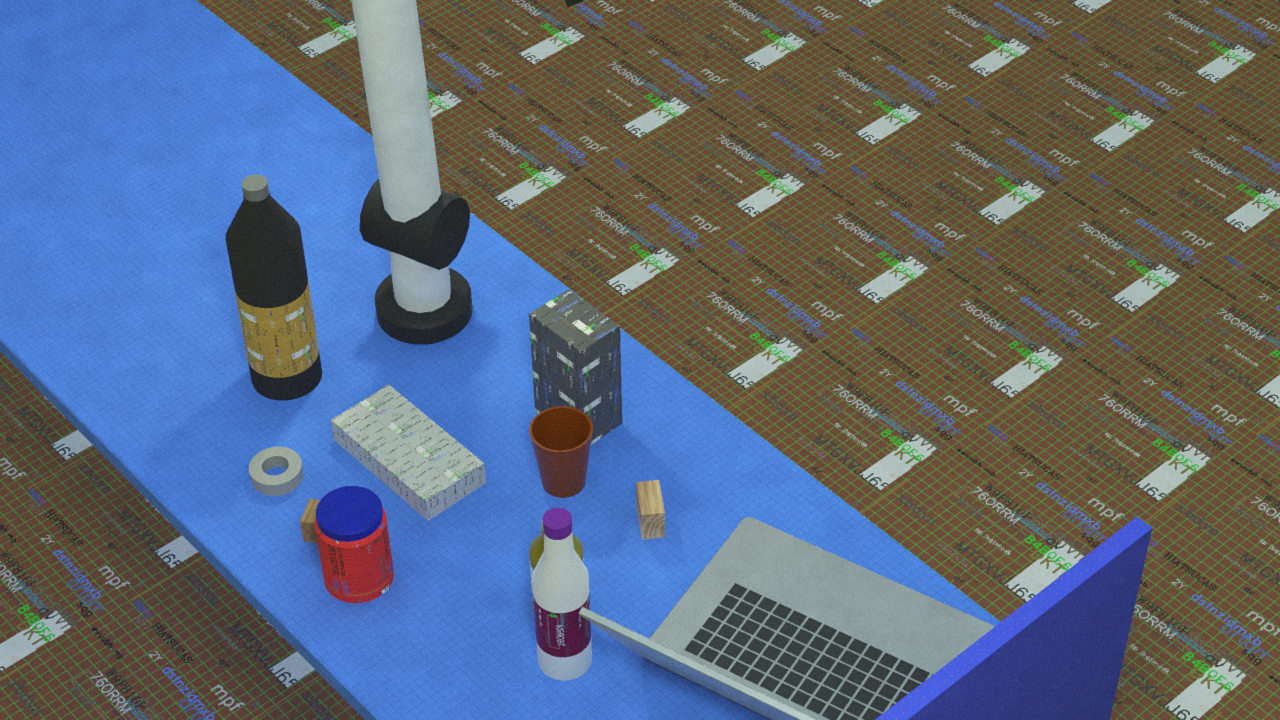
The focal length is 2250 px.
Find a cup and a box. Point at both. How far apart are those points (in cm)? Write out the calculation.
Cup: at (562, 449), depth ≈ 267.1 cm
Box: at (408, 452), depth ≈ 266.0 cm
Difference across the image ≈ 18.1 cm
Depth difference = 267.1 - 266.0 = 1.1 cm
Distance = √(difference across the image² + depth difference²) = √(18.1² + 1.1²) = 18.1 cm
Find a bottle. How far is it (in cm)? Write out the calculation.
Location: (561, 602)
Edges: (533, 595), (589, 592)
Span in pixels = √((589 - 533)² + (595 - 592)²) = 56 px
Actual span ≈ 5.9 cm
Distance = focal length × actual span / span in pixels = 2250 × 5.9 / 56 = 237.1 cm
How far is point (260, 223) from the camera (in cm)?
260.0
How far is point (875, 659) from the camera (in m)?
2.46
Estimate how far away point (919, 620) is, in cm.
249.9
